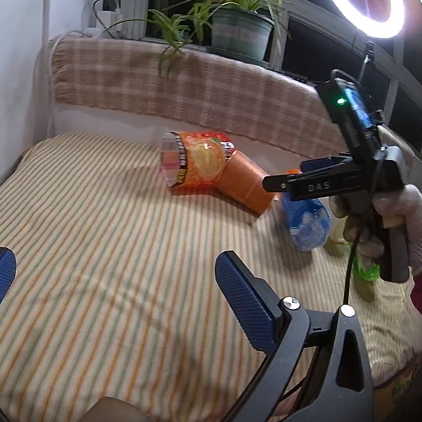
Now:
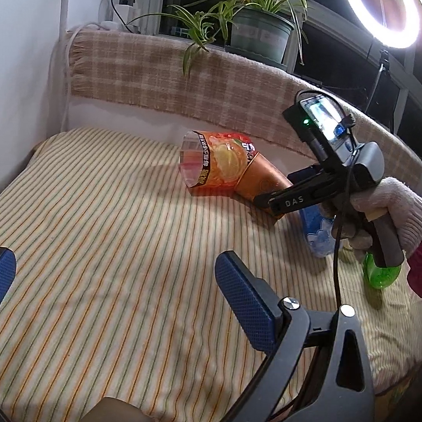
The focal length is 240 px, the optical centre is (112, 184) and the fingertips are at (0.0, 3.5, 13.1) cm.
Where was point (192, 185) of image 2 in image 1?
[171, 184]
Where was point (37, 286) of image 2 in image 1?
[20, 283]
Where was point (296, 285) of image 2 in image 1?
[280, 279]
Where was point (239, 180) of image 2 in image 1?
[218, 178]
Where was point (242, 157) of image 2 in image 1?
[220, 155]
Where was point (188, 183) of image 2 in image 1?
[168, 183]
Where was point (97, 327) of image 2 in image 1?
[75, 321]
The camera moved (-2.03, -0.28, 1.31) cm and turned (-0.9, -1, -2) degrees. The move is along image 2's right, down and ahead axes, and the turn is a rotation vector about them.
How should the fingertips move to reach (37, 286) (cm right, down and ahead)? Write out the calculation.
Same point in image 1: (20, 283)
Lens distortion: too large to triangulate
Estimated depth: about 19.0 cm
Right of the camera: about -6.6 cm
Down from the camera: about 9.0 cm
From the fingertips = (right, down, depth) - fingertips = (-6.6, 9.0, 19.0) - (0.0, 3.5, 13.1) = (-6.6, 5.5, 5.9) cm
If I closed now, would that point be between the fingertips? no
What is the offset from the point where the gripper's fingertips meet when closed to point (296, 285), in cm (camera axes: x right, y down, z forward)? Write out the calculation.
Same point in image 1: (280, 279)
Lens distortion: too large to triangulate
Estimated depth: about 19.7 cm
Right of the camera: about 21.1 cm
Down from the camera: about 11.6 cm
From the fingertips = (right, down, depth) - fingertips = (21.1, 11.6, 19.7) - (0.0, 3.5, 13.1) = (21.1, 8.1, 6.6) cm
If I closed now, would that point be between the fingertips? no
